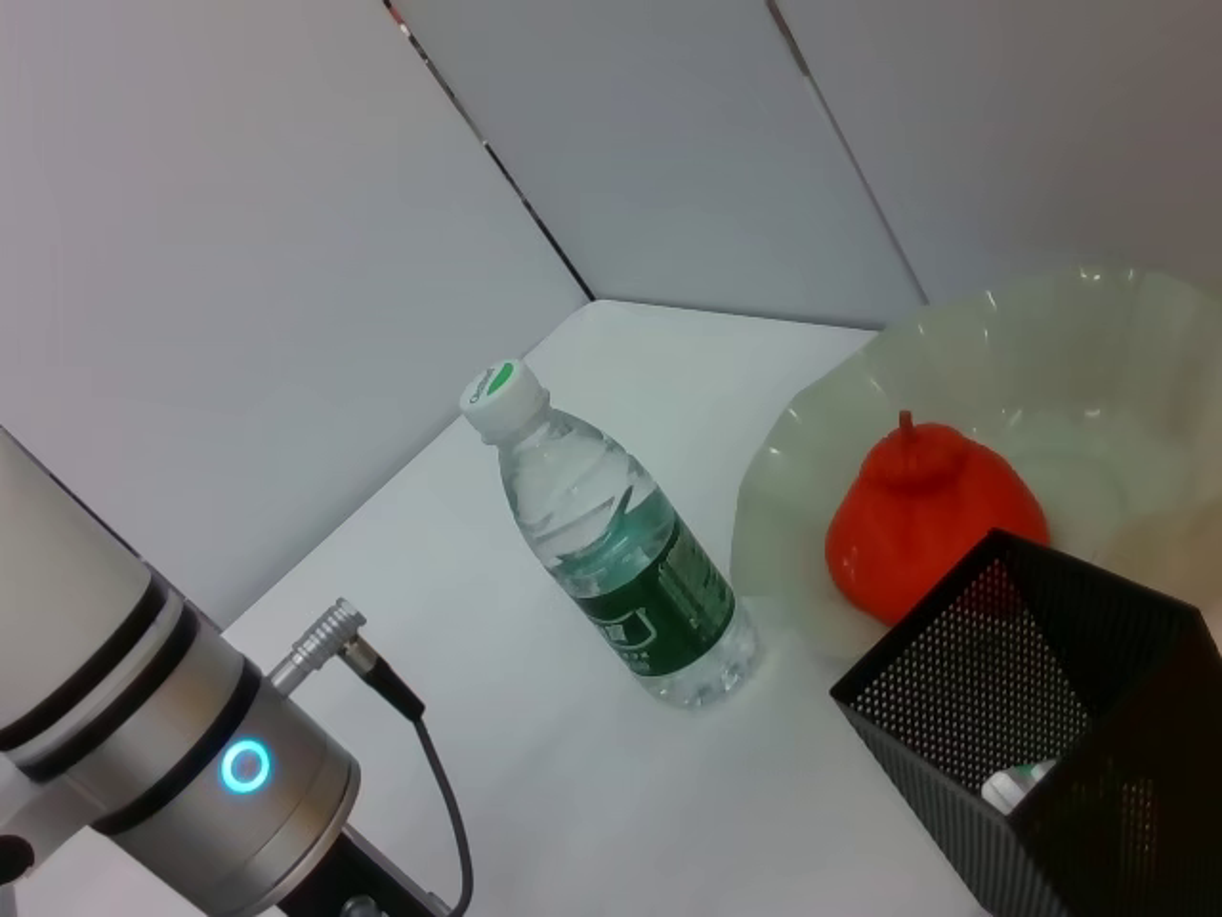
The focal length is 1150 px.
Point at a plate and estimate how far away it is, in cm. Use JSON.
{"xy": [1070, 363], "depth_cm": 51.8}
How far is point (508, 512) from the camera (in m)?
0.768
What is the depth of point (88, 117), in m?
0.781
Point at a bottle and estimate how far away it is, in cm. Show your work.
Position in the image: (615, 564)
Edge pixels: (550, 574), (662, 490)
Apparent span = √((662 − 550)² + (574 − 490)²) = 140 px
True span ≈ 5.9 cm
Depth = focal length × true span / apparent span = 1150 × 5.9 / 140 = 48.5 cm
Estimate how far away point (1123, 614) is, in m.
0.307
